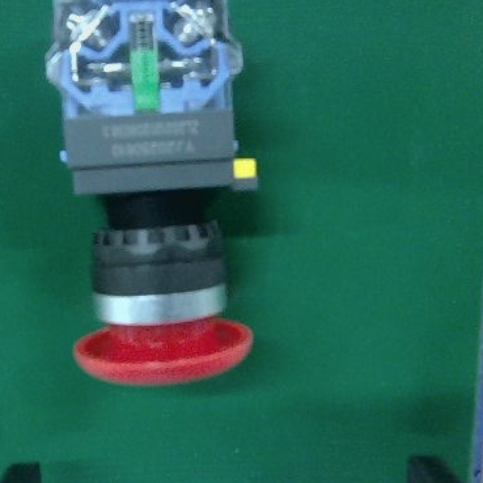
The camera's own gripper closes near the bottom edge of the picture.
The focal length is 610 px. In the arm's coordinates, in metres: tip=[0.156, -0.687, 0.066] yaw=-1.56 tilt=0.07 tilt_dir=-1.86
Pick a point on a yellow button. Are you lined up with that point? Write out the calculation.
Yellow button: pixel (244, 165)
Where the gripper would land: (220, 473)
Error right in the picture ≈ 0.004 m
Error up in the picture ≈ 0.080 m
Picture right, in the arm's axes = (cos(yaw), sin(yaw)) = (cos(-1.56), sin(-1.56)) = (0.011, -1.000)
Picture up, in the arm's axes = (-sin(yaw), cos(yaw)) = (1.000, 0.011)
Move = error right * picture right + error up * picture up = 0.004 * (0.011, -1.000) + 0.080 * (1.000, 0.011) = (0.080, -0.003) m
Goal = tip + move = (0.156, -0.687) + (0.080, -0.003) = (0.236, -0.690) m
Distance to move = sqrt(0.080^2 + (-0.003)^2) = 0.080 m
Lined up (within 0.02 m)? 0.080 >= 0.02, so no
